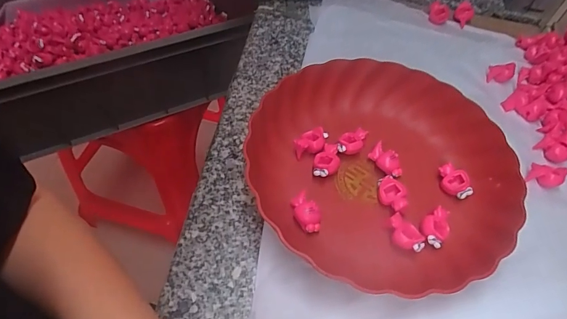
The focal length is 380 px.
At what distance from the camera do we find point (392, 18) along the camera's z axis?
0.54m

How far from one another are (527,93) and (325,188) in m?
0.28

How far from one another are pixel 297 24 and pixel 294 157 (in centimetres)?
22.7

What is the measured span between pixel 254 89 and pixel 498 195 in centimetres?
27.7

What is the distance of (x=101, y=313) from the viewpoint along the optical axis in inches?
10.04

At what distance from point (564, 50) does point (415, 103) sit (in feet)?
0.79

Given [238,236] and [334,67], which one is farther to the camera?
[334,67]

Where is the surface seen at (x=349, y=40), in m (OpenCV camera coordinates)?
(0.086, -0.155, 0.498)

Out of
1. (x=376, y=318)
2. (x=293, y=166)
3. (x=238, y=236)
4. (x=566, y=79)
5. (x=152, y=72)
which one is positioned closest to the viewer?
(x=376, y=318)

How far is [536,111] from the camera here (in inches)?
17.10

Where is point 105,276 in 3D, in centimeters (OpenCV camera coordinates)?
(-12.6, 8.3, 26.9)

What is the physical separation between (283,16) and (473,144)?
30.2 centimetres

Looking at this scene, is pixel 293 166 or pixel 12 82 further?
pixel 12 82

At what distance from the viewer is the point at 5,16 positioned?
79.3cm

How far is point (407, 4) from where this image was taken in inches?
22.53

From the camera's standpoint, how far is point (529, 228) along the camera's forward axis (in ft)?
1.18

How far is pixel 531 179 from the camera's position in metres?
0.39

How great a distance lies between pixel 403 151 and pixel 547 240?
15.6 centimetres

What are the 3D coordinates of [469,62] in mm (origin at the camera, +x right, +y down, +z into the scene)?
(241, -125, 491)

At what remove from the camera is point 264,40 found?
1.636 feet

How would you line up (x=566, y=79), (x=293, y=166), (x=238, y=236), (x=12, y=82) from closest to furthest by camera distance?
(x=238, y=236), (x=293, y=166), (x=566, y=79), (x=12, y=82)

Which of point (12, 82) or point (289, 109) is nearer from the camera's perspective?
point (289, 109)

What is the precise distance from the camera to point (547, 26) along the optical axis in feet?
1.78
